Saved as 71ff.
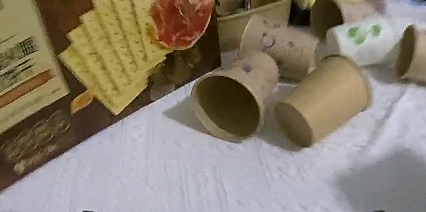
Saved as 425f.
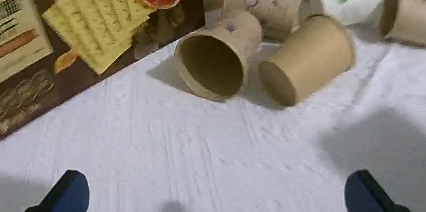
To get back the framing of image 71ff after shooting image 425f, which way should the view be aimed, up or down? up
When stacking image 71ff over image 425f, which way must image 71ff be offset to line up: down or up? up
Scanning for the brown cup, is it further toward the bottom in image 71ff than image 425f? yes
